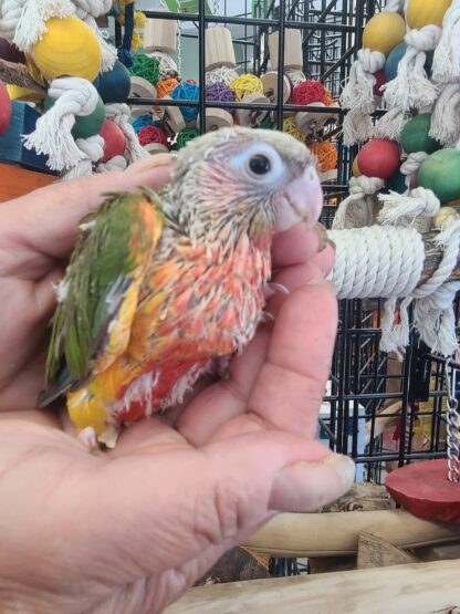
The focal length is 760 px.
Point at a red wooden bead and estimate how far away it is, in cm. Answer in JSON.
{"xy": [112, 141], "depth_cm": 54.1}
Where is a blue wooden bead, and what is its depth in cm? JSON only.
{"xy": [114, 84], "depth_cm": 54.3}
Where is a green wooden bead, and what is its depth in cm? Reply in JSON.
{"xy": [84, 121], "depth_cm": 49.9}
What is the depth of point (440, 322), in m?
0.511
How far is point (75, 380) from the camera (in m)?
0.369
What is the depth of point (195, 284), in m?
0.352
